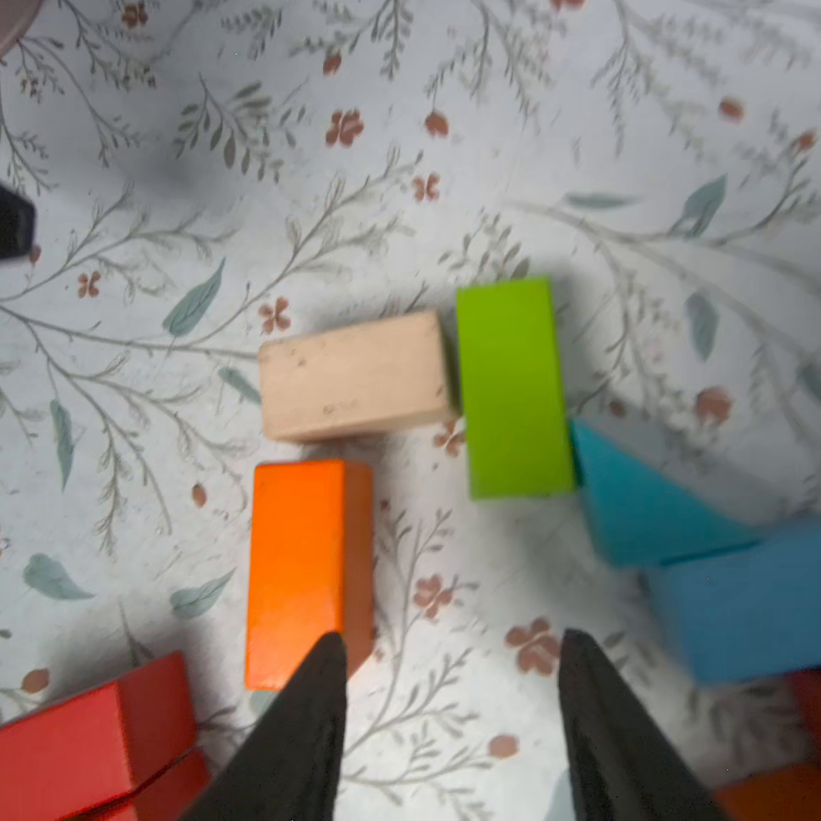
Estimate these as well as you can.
**Question:** length the tan block at x=361, y=378 please
Use inches.
**Answer:** 2.3 inches

**Question:** Guess how far the green block at x=519, y=451 is from the lens. Use inches.
**Answer:** 5.3 inches

**Question:** What is the depth value of the tan block at x=361, y=378, in inches?
**Answer:** 5.7 inches

